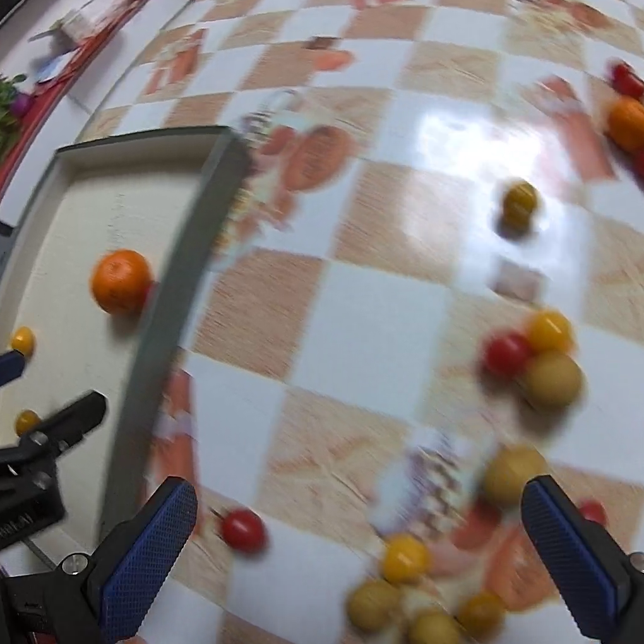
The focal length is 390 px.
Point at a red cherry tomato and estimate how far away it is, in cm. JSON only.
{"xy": [506, 353], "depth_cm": 15.3}
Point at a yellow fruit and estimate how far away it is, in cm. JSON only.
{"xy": [407, 558], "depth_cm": 14.8}
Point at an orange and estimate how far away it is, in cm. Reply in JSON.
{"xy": [120, 281], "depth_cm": 18.2}
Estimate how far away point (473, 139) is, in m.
0.189
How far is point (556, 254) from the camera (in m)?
0.171
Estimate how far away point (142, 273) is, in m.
0.191
